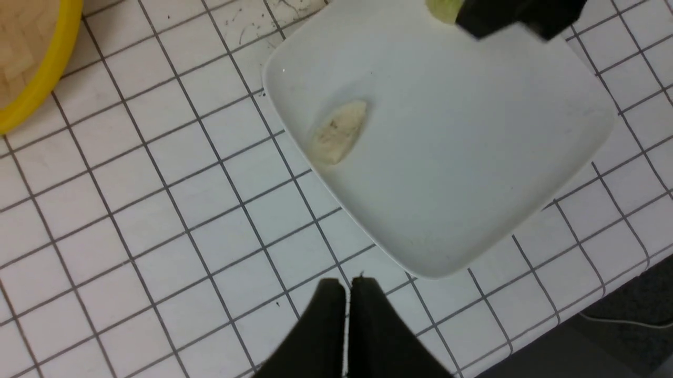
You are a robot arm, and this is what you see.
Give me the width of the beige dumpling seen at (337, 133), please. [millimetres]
~28 mm
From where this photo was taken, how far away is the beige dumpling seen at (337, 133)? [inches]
~14.8 in
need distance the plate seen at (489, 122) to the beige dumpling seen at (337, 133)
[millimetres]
~136 mm
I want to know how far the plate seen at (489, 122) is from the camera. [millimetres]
~410 mm
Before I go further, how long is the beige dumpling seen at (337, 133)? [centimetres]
~5.7 cm
